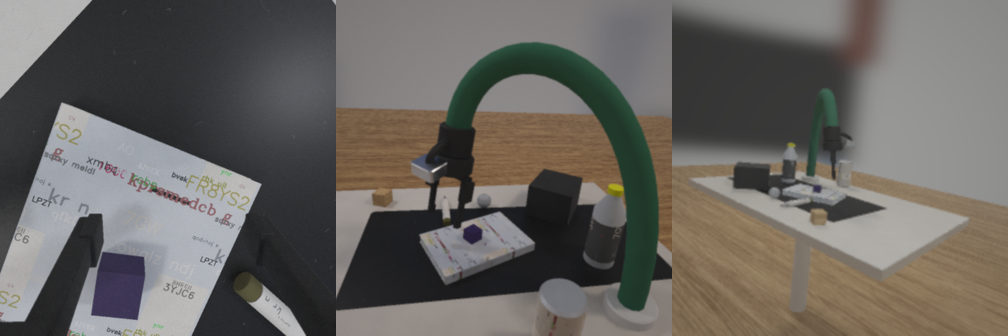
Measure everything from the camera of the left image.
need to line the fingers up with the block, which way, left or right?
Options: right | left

left

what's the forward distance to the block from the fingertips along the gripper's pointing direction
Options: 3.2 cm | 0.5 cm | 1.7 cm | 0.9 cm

3.2 cm

